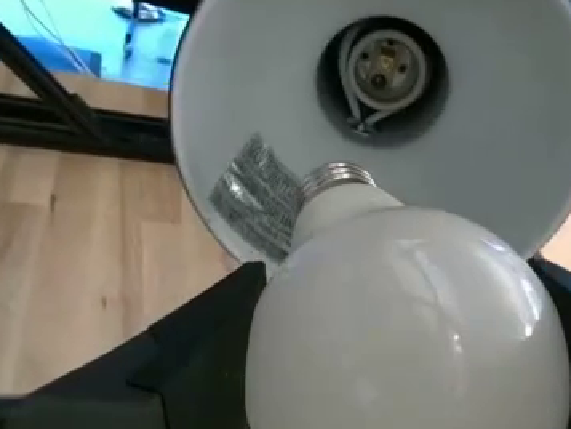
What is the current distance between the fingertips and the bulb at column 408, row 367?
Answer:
3.9 cm
